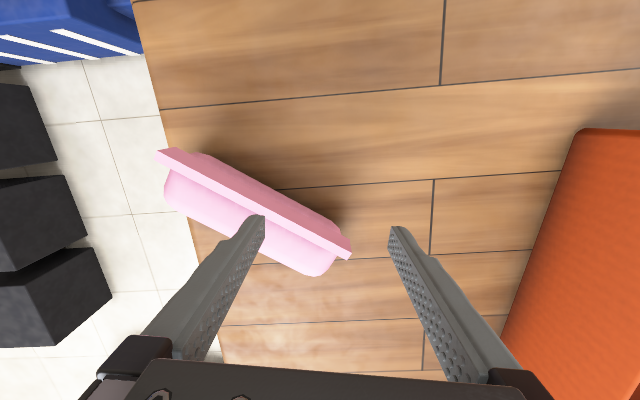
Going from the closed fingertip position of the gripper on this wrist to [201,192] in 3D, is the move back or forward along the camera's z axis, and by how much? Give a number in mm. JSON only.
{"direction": "forward", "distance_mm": 58}

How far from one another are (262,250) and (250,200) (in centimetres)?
6.6

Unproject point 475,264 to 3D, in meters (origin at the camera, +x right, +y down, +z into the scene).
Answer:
(0.181, 0.075, 0.295)

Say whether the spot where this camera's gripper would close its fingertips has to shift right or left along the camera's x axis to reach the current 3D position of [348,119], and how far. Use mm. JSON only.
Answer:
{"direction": "right", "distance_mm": 23}

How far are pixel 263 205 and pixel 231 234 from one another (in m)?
0.060

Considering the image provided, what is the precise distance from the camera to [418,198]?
27.3 cm

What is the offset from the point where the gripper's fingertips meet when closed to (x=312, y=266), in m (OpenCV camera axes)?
(-0.012, 0.043, 0.078)

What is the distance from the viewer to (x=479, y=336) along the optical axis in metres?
0.081

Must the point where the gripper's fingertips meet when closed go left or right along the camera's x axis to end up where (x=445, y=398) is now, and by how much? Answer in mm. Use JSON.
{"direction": "right", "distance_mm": 21}

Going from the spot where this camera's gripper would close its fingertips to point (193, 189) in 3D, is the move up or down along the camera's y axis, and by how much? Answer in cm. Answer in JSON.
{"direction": "up", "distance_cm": 3.0}

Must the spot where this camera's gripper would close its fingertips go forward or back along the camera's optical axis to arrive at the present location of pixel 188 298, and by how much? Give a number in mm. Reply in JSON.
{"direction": "back", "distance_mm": 80}

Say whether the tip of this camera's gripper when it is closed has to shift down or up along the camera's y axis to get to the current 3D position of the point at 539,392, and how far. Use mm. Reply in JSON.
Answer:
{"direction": "down", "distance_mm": 27}

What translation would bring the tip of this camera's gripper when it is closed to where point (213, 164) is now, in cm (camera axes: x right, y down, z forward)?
(-10.3, -5.4, 6.7)

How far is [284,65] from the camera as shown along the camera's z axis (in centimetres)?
23.6

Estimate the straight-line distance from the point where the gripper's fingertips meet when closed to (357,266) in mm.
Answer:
151

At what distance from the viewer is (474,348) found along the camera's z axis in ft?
0.254

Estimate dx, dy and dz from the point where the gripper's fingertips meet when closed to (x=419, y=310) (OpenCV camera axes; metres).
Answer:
(0.039, 0.027, -0.056)

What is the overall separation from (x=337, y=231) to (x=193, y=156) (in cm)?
14.7

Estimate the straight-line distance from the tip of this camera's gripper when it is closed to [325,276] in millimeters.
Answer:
157

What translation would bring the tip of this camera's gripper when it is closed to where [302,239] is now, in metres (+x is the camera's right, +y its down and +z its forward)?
(-0.021, 0.016, 0.070)
